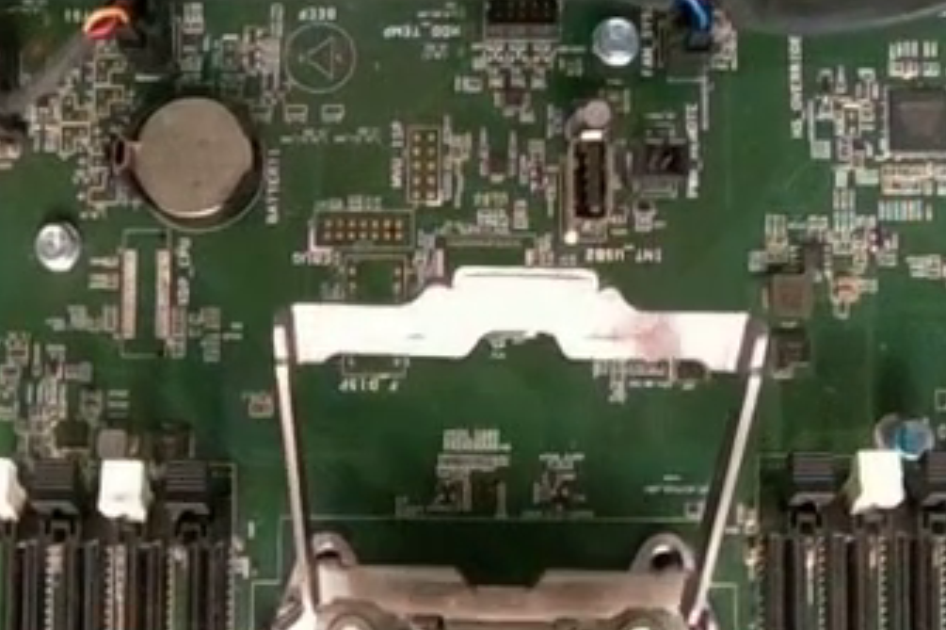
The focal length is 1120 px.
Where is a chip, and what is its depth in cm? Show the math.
Location: (921, 114)
Edges: (920, 86), (920, 156)
Size in pixels = 156 − 86 = 70 px
Real size ≈ 1.2 cm
Depth = focal length × real size / size in pixels = 1120 × 1.2 / 70 = 19.2 cm
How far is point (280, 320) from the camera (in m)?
0.185
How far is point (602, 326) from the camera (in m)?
0.186
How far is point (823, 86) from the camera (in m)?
0.190
